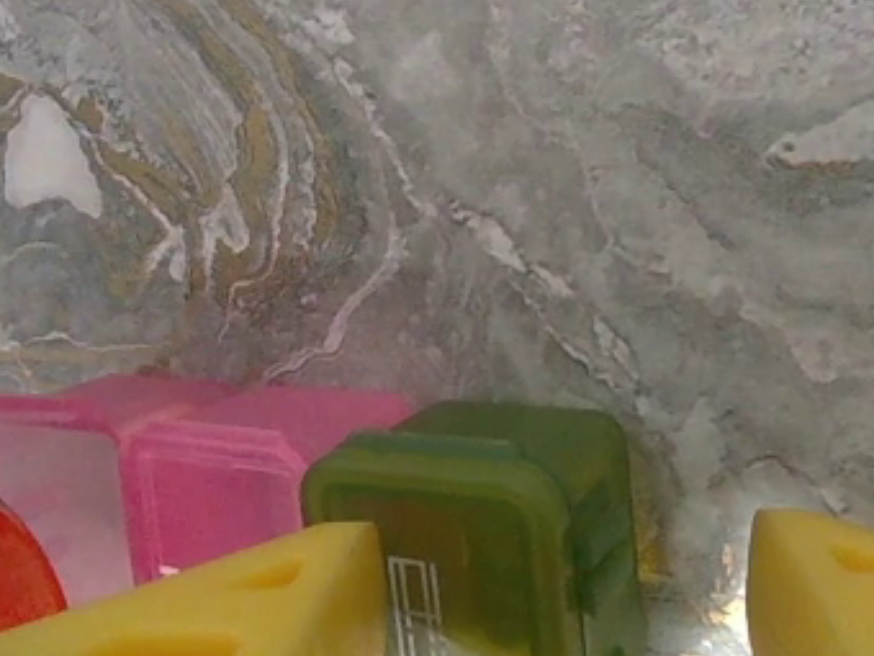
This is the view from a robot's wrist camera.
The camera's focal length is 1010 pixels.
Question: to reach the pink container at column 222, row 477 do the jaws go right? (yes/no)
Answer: No.

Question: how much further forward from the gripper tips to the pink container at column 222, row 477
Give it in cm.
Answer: 1.6 cm.

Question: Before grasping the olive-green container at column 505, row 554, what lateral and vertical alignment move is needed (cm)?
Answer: Left: 0.6 cm / up: 0.3 cm.

